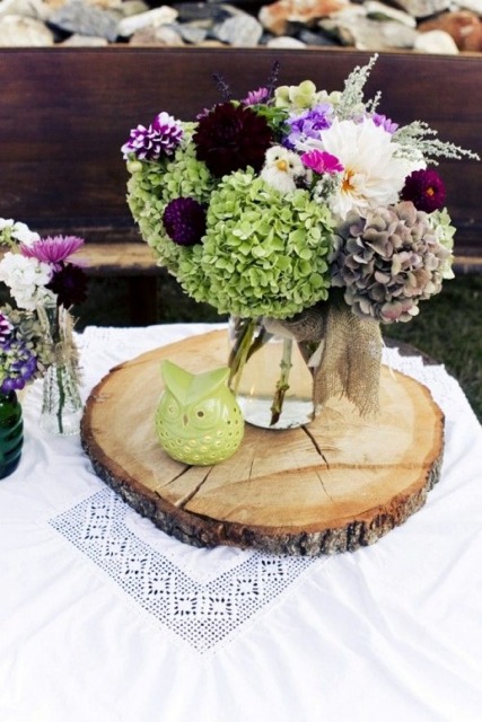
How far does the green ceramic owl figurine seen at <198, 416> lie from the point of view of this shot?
1.23 metres
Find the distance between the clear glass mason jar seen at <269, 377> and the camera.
1.34 metres
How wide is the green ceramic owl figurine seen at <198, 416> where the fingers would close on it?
0.09 metres
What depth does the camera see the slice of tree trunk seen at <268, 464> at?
1.30 metres
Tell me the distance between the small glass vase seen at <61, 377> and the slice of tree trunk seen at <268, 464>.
0.25 metres
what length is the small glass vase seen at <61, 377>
0.15 metres
